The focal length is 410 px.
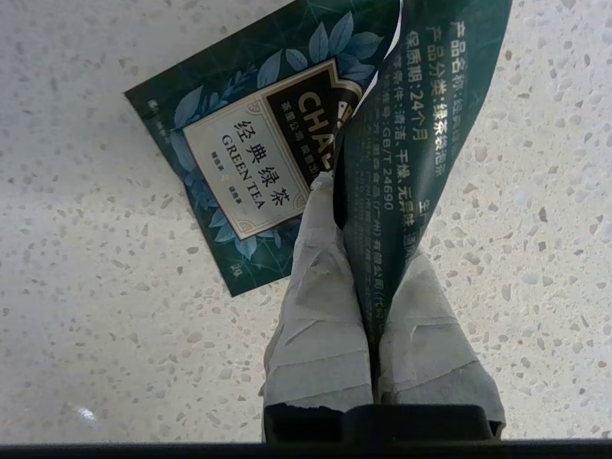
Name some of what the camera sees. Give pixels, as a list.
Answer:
- folded green tea sachet [409, 127]

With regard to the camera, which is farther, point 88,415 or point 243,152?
point 88,415

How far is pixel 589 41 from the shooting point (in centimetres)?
11.3

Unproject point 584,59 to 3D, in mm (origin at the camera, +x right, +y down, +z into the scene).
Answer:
(79, -48, 114)

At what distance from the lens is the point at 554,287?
0.12 metres

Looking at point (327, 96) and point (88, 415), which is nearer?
point (327, 96)

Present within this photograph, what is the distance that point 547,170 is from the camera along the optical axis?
0.12 m

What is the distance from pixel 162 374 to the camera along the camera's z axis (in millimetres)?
146

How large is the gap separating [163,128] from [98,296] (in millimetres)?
63

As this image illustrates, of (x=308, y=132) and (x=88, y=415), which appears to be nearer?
(x=308, y=132)

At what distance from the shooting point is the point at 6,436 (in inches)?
6.33

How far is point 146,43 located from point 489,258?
126 mm

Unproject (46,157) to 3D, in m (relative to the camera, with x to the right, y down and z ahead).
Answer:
(-0.088, -0.024, 0.142)

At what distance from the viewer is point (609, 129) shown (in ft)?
0.38

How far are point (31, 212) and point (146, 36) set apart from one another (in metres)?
0.07

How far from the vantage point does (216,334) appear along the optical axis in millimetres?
141

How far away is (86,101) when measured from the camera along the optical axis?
137 mm

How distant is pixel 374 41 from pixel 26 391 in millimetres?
172
